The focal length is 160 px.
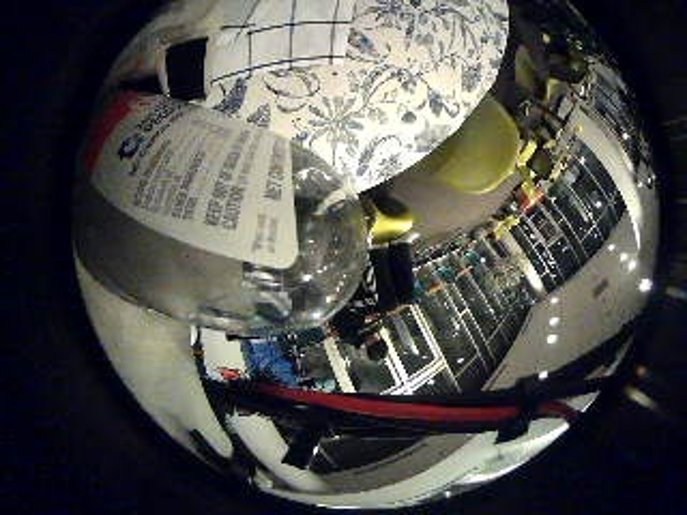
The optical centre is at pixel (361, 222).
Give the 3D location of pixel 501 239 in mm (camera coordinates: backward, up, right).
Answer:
(-4038, -756, 4161)

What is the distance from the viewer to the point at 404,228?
144.9 centimetres

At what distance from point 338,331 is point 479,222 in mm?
4245

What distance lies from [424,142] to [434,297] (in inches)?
154.11

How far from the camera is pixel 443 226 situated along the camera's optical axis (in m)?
2.882

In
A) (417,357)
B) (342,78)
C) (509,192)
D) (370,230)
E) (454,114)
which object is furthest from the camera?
(509,192)

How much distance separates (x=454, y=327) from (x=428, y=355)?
968 mm

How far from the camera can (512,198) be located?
148.11 inches

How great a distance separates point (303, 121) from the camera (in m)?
0.235

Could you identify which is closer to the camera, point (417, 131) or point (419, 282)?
point (417, 131)

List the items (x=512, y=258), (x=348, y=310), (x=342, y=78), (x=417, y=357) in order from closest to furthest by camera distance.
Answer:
1. (x=342, y=78)
2. (x=348, y=310)
3. (x=417, y=357)
4. (x=512, y=258)

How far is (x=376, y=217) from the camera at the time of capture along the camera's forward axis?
119.0 cm

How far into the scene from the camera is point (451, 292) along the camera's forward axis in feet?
11.088

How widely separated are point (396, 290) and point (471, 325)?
11.187ft

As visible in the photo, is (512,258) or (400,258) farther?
(512,258)

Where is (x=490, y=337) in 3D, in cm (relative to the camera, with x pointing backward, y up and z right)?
(-264.8, -301.0, 303.8)

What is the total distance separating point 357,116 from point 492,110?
2.010 feet

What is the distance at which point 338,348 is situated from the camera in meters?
1.848

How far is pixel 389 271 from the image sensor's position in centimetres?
133.7

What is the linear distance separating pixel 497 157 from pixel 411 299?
1241 millimetres

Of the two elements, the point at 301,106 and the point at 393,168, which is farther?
the point at 393,168

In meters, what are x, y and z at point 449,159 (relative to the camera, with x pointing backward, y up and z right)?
(-0.664, 0.249, 0.379)

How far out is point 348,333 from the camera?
127.7 centimetres
